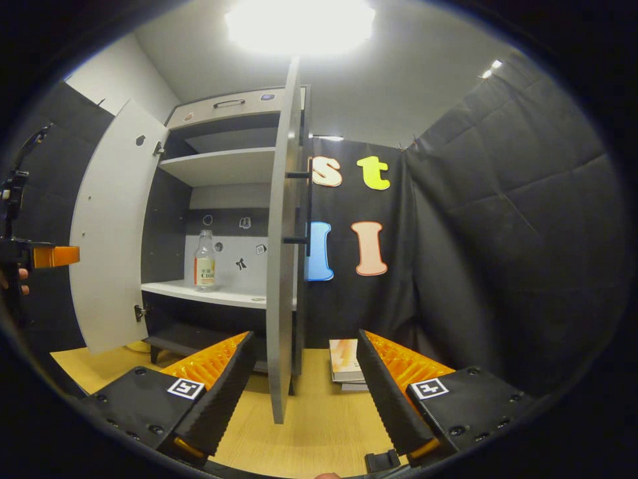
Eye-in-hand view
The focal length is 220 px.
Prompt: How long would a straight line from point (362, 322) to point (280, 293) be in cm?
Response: 87.5 centimetres

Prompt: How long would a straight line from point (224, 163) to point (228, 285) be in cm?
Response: 50.8 centimetres

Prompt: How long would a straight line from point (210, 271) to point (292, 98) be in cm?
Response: 53.3 centimetres

